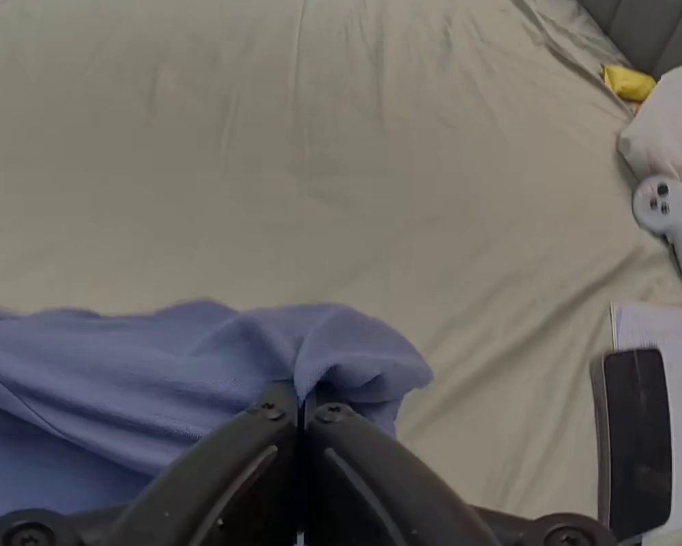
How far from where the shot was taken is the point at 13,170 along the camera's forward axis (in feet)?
0.914

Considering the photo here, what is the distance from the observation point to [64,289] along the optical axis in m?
0.241

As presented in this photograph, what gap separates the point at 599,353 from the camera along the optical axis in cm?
27.2

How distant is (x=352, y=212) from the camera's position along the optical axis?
0.305 m

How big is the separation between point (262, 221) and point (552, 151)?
0.320 meters

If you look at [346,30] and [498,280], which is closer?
[498,280]

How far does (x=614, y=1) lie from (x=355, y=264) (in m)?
0.776

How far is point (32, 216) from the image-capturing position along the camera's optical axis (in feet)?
0.860

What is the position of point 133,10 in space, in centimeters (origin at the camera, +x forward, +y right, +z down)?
(43.0, -31.0, -38.7)

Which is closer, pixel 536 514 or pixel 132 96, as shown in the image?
pixel 536 514

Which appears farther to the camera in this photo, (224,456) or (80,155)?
(80,155)

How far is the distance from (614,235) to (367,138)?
0.270 meters

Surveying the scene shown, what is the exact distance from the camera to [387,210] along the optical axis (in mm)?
310

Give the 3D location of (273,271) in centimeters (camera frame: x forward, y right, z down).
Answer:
(27.3, -4.8, 0.0)

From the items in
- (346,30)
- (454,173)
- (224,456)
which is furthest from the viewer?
(346,30)

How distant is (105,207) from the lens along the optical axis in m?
0.277

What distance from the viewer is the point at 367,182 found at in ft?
1.053

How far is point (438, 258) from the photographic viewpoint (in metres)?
0.296

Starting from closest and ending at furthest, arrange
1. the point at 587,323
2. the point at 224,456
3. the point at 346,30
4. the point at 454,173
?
1. the point at 224,456
2. the point at 587,323
3. the point at 454,173
4. the point at 346,30

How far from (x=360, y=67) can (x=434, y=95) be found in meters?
0.091

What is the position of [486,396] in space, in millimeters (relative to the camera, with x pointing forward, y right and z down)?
(250, 100, 86)

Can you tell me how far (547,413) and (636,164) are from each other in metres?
0.326

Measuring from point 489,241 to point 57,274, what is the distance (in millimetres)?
348
